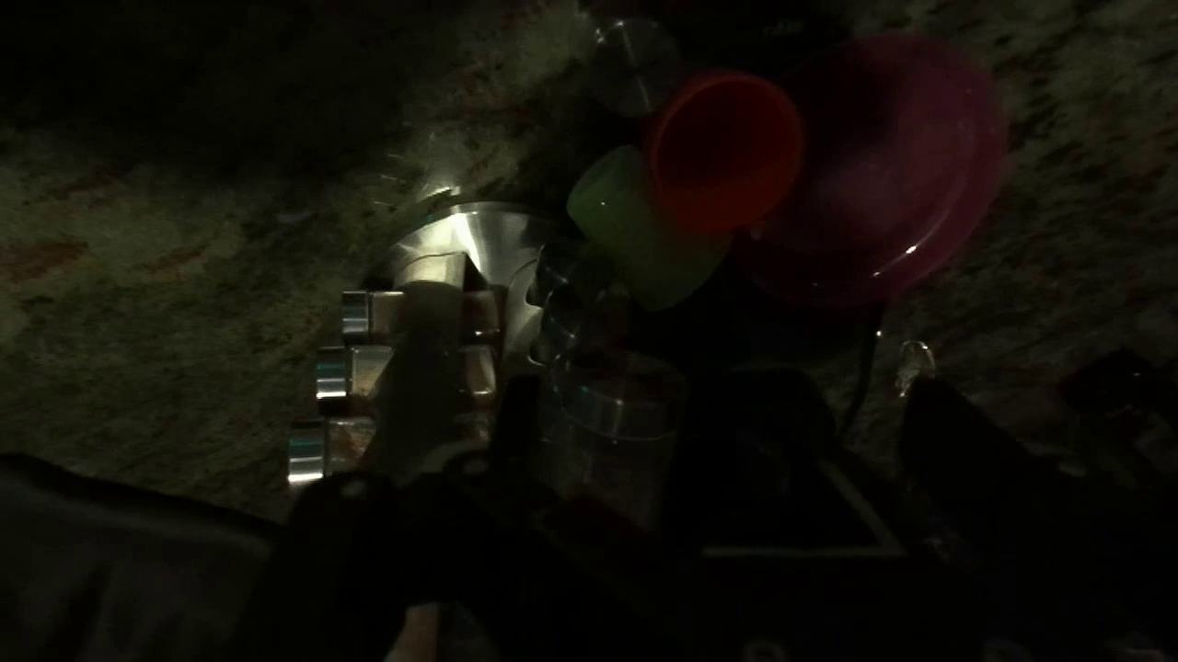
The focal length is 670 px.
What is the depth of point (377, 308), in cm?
37.5
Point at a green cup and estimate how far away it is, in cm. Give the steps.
Pixel: (644, 230)
Edges: (584, 174), (702, 285)
Apparent size = √((702 - 584)² + (285 - 174)²) = 162 px
Actual size ≈ 9.7 cm
Depth = focal length × actual size / apparent size = 670 × 9.7 / 162 = 40.1 cm
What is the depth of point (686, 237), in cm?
37.6
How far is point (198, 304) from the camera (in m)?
0.447
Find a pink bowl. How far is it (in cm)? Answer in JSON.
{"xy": [906, 185], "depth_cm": 45.8}
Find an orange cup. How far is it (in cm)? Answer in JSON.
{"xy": [721, 152], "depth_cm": 34.3}
